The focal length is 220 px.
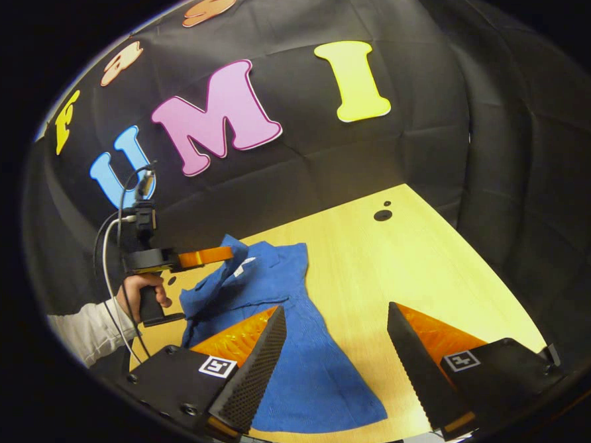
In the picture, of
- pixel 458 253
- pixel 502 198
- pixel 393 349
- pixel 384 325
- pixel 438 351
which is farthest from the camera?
pixel 502 198

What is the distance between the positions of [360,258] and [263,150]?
1.434 feet

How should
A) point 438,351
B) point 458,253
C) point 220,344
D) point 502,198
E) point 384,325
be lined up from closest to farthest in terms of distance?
point 438,351
point 220,344
point 384,325
point 458,253
point 502,198

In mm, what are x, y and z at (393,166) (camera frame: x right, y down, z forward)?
(319, -212, 633)

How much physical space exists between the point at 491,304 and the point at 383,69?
70.0 cm

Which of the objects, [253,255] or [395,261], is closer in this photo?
[395,261]

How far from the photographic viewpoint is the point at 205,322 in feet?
1.579

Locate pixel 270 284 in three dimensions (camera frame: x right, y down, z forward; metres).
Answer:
(-0.068, 0.182, 0.524)

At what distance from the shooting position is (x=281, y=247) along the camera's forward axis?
64.5 centimetres

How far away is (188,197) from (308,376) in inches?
27.37

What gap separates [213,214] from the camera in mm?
743

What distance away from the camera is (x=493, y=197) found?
19.75 inches

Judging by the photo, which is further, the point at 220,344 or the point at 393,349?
the point at 393,349

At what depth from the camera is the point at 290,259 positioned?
57.4 centimetres

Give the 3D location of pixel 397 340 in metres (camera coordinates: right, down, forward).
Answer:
(0.062, 0.087, 0.104)

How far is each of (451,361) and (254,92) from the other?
65.1 centimetres

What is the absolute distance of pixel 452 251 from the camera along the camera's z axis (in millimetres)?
372

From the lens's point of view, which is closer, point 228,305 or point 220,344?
point 220,344

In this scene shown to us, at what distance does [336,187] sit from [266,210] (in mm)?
258

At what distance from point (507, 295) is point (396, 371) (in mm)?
259

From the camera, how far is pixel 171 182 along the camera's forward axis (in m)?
0.642

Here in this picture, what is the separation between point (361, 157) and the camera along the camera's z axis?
61.5 cm

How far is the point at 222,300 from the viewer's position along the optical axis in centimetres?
54.0
